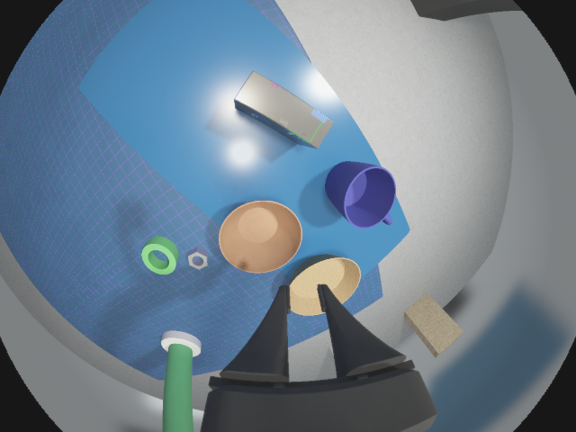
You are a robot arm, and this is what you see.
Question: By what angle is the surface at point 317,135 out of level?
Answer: 0°.

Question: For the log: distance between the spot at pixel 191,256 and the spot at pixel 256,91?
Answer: 208 mm.

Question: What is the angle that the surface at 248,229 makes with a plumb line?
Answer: 90°.

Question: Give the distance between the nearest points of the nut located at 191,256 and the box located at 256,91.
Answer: 176 mm.

